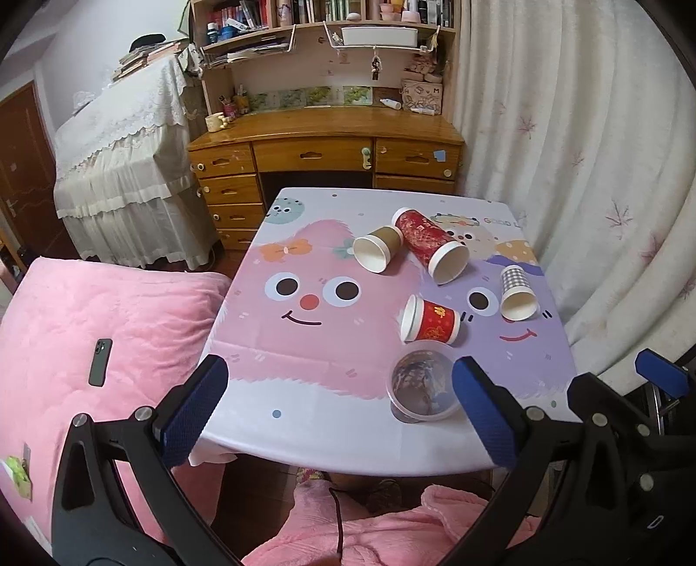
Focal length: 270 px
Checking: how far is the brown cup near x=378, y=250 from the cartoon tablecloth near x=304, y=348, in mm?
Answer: 217
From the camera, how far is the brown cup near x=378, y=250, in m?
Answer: 0.485
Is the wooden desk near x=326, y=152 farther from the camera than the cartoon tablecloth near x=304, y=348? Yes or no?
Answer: yes
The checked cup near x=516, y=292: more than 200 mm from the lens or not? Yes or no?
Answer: yes
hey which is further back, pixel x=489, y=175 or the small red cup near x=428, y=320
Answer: pixel x=489, y=175
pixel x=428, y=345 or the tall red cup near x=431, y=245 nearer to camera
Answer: pixel x=428, y=345
